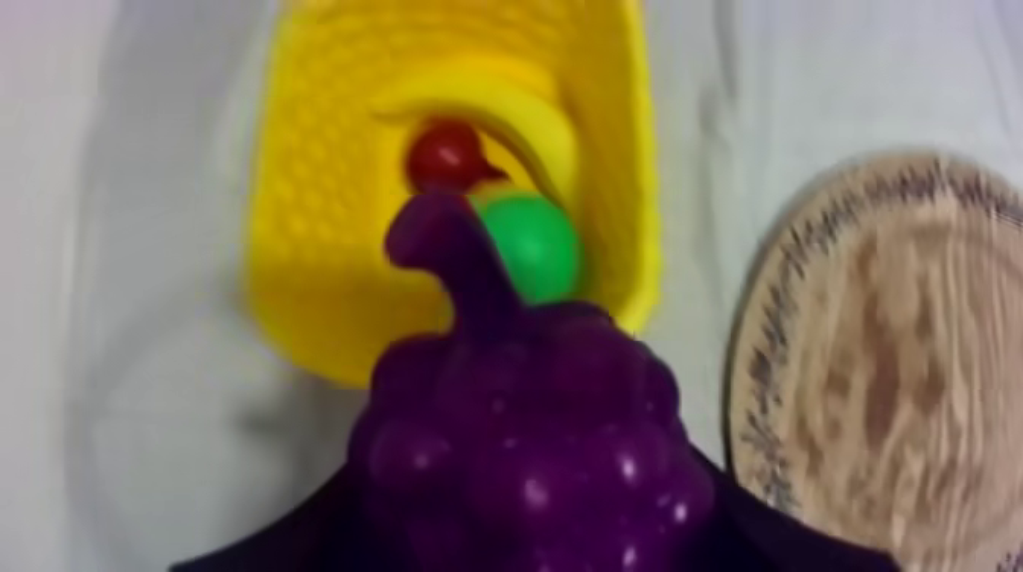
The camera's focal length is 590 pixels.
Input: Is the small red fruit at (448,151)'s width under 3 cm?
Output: no
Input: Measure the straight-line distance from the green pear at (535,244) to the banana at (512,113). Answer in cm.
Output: 10.3 cm
